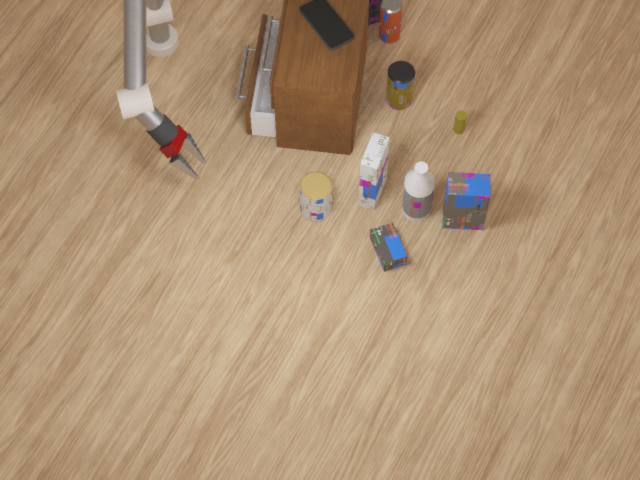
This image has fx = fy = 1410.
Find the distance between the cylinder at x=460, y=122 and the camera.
About 3.34 meters.

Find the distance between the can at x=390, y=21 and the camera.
About 3.42 meters.

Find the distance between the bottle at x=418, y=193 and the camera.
About 3.16 meters.

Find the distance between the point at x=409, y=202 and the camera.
About 3.21 meters.

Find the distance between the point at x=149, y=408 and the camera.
About 3.07 meters.

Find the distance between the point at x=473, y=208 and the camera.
About 3.18 meters.

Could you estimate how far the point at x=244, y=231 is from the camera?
About 3.27 meters.

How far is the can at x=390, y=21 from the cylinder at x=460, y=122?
About 0.31 meters.

